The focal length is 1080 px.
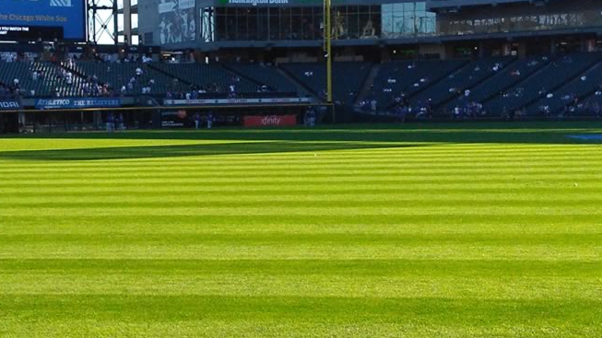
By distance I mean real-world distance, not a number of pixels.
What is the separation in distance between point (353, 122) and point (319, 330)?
67.8 metres

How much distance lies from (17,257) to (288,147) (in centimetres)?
2867

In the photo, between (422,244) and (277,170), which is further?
(277,170)

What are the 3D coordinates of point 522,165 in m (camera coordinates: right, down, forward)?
(6.25, -0.11, 31.52)

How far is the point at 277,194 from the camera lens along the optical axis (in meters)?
24.2

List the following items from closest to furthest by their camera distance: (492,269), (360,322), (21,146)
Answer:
(360,322) → (492,269) → (21,146)

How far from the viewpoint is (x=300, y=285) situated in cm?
1372

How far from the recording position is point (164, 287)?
1356cm

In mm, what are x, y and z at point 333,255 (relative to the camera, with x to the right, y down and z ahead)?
(456, 1259, 15860)

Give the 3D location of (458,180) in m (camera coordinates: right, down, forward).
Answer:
(3.78, 0.29, 26.67)

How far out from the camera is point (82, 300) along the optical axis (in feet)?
42.4

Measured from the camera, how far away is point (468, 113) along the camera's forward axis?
78.0 m

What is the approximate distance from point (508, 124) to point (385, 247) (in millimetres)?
50907

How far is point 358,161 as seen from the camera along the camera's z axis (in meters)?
34.4

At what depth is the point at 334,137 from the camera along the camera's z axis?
53388 millimetres

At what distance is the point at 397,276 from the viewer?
14235 millimetres

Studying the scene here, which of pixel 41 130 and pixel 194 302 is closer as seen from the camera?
pixel 194 302

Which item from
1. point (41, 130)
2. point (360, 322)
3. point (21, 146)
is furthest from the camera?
point (41, 130)

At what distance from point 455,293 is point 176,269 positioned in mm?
3913

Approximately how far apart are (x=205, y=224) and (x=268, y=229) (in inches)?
55.8

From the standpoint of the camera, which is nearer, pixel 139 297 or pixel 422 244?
pixel 139 297

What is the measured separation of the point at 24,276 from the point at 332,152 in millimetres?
26267

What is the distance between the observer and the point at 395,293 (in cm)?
1321
